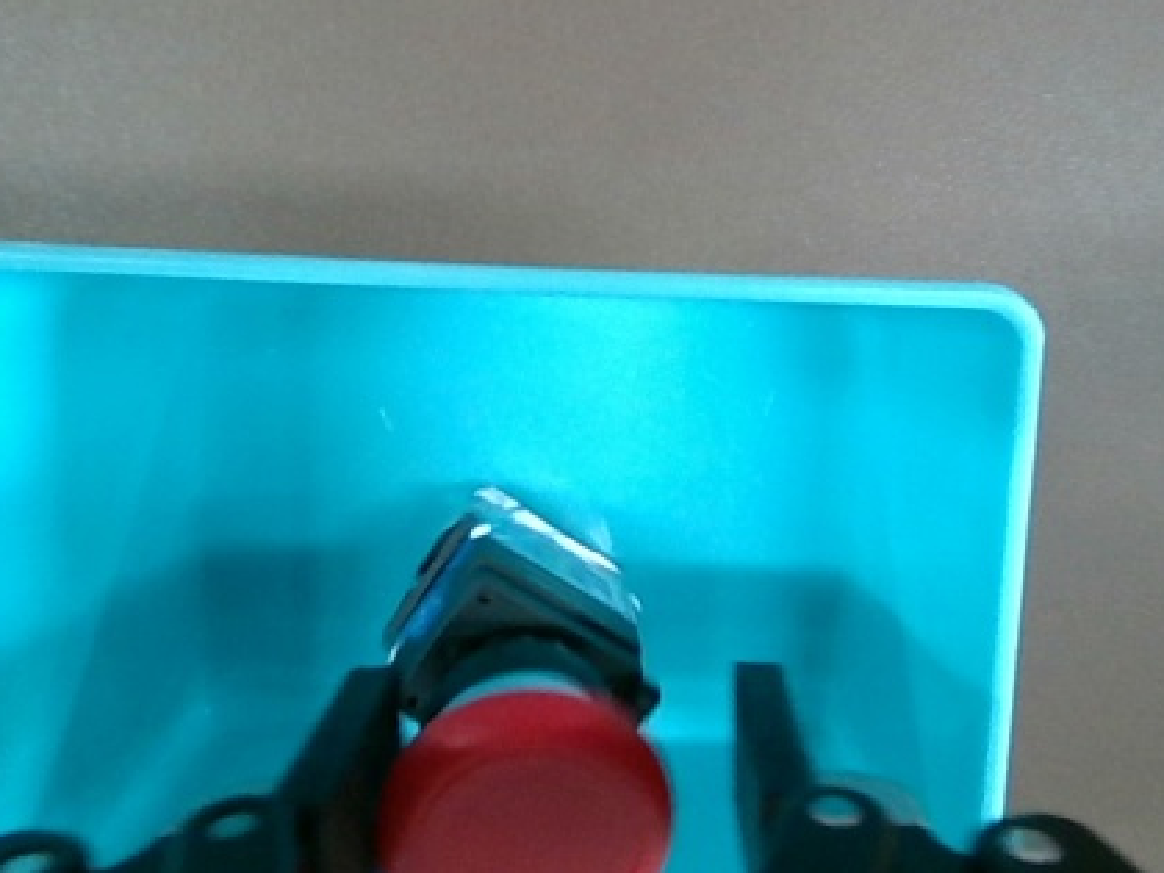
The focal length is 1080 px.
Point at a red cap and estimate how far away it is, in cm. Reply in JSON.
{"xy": [525, 810], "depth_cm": 12.6}
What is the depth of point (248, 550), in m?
0.21
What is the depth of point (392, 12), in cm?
19.9
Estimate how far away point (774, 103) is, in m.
0.20
